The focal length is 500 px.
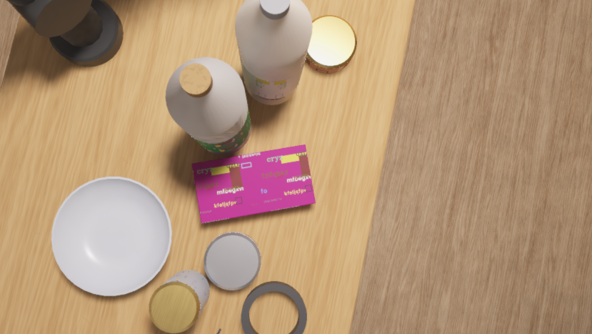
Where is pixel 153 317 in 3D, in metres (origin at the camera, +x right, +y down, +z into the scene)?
(-0.183, 0.193, 0.641)

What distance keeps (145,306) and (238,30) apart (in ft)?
1.473

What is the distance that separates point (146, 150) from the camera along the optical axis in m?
0.776

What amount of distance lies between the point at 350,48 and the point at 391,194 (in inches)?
38.05

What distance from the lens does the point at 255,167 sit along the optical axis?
2.446 ft

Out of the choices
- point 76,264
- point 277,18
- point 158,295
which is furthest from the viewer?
point 76,264

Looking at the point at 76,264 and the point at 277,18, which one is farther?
the point at 76,264

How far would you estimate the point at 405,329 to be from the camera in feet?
5.376

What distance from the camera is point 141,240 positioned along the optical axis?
2.501ft

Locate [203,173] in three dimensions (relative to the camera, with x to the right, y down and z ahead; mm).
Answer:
(-137, 9, 741)

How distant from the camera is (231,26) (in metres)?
0.797

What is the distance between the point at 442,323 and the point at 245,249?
3.718 ft

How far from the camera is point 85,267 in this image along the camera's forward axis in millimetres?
743

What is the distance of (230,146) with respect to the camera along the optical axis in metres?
0.699

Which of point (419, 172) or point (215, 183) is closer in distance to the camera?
point (215, 183)

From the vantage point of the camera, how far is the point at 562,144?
5.620 ft

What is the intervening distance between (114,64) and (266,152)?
0.280 m
